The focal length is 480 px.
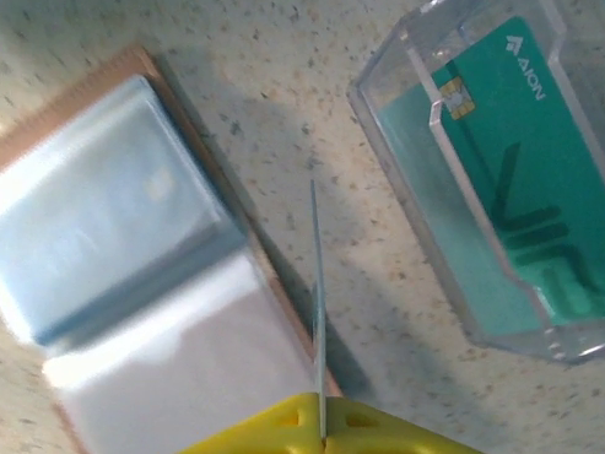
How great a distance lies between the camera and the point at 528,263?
143mm

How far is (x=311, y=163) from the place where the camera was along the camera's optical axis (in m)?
0.177

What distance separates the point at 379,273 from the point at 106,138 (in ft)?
0.360

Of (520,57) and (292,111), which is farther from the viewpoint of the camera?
(292,111)

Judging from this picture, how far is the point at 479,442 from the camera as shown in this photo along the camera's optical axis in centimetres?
17.4

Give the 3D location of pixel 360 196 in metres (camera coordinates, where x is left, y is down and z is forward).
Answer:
(-0.021, -0.011, 0.175)

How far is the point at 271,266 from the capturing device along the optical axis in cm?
18.1

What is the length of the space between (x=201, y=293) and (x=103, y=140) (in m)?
0.065

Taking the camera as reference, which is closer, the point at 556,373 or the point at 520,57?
the point at 520,57

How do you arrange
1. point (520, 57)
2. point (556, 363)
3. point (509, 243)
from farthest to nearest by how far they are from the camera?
1. point (556, 363)
2. point (509, 243)
3. point (520, 57)

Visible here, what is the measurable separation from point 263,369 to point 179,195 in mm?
69

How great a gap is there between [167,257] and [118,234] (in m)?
0.020

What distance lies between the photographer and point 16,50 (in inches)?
7.56

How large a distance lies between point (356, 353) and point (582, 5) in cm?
14.4

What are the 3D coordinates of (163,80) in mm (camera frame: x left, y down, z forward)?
(52, -54, 182)

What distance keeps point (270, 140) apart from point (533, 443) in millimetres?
148

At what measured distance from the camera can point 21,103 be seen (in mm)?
193

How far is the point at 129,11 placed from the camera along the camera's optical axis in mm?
184

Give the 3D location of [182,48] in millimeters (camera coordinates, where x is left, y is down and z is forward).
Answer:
(45, -66, 182)

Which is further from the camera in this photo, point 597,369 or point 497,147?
point 597,369

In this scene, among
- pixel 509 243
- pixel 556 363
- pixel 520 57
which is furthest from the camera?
pixel 556 363

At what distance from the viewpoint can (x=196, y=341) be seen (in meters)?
0.175

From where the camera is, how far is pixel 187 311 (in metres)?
0.176
